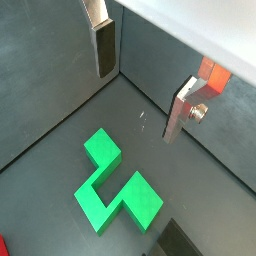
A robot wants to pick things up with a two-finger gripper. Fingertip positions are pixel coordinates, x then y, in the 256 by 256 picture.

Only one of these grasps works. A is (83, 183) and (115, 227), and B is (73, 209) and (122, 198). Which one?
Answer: A

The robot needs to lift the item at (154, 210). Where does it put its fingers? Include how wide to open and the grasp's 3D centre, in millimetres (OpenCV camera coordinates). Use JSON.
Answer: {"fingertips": [[82, 223], [104, 196]], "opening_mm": 50, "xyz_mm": [-54, 105, 270]}

